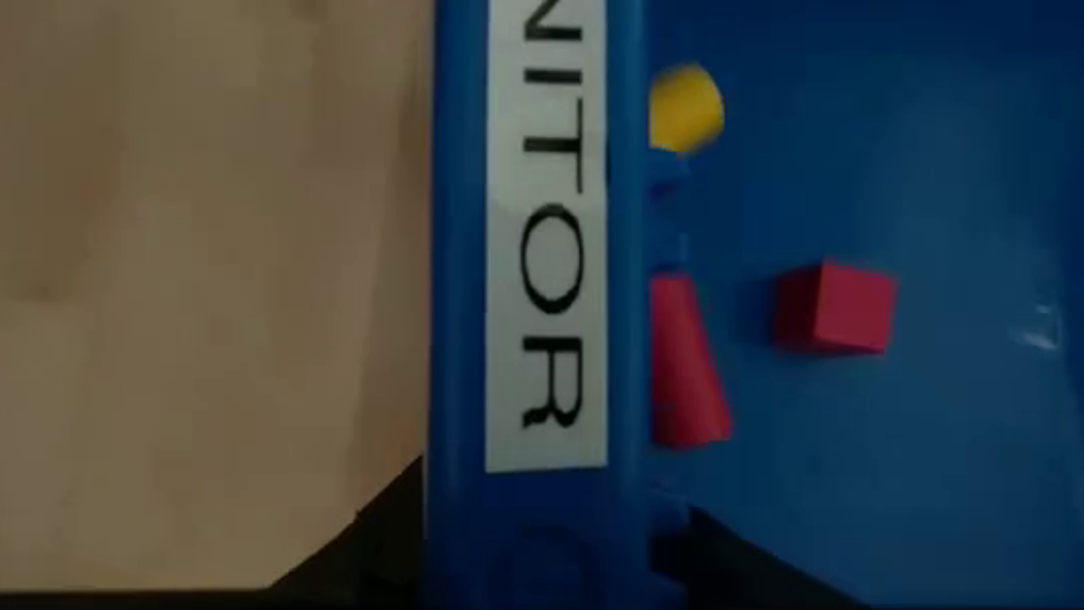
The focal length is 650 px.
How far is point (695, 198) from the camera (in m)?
0.268
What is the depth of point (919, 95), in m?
0.280
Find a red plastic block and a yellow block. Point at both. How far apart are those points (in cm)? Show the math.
Red plastic block: pixel (834, 320), depth ≈ 23.9 cm
Yellow block: pixel (685, 108), depth ≈ 23.1 cm
Offset in the image plane ≈ 9.5 cm
Depth offset = 23.9 - 23.1 = 0.8 cm
Straight-line distance = √(offset in the image plane² + depth offset²) = √(9.5² + 0.8²) = 9.5 cm
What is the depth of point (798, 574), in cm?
6.3
